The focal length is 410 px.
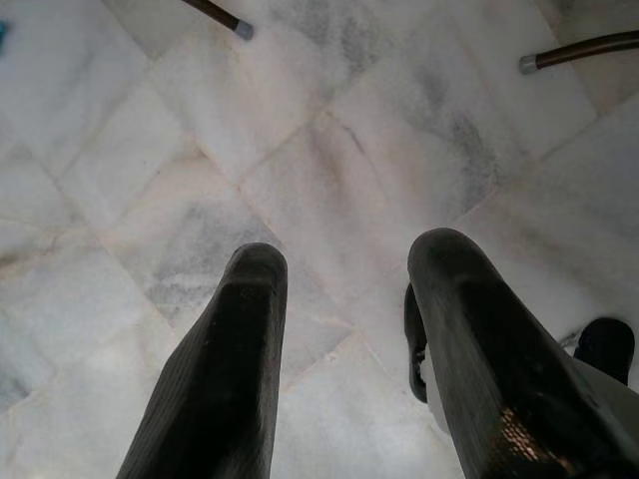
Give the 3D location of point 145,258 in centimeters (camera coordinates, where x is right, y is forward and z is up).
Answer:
(-31.0, 71.7, -3.6)

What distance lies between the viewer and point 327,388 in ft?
2.20

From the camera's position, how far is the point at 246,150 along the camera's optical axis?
69.0cm

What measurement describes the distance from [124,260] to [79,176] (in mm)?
178

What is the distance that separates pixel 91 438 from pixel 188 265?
0.37 metres

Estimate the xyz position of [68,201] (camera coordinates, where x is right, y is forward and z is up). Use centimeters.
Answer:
(-46.1, 74.0, 6.8)

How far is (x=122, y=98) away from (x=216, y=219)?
0.28 m

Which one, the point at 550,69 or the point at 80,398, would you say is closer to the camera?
the point at 550,69

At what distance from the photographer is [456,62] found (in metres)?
0.65

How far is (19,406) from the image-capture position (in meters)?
0.75

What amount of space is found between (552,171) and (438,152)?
7.01 inches

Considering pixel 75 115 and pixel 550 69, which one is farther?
pixel 75 115

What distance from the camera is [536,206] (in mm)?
638

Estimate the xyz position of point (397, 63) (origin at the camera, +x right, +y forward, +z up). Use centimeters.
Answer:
(12.5, 66.6, 28.7)

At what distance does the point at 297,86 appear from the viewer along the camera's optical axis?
68.0 centimetres

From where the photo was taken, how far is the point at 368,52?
66.6cm

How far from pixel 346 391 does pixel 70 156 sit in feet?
2.12

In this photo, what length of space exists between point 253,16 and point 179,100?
190 millimetres

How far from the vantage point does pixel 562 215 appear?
0.63 metres

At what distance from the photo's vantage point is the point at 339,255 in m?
0.67
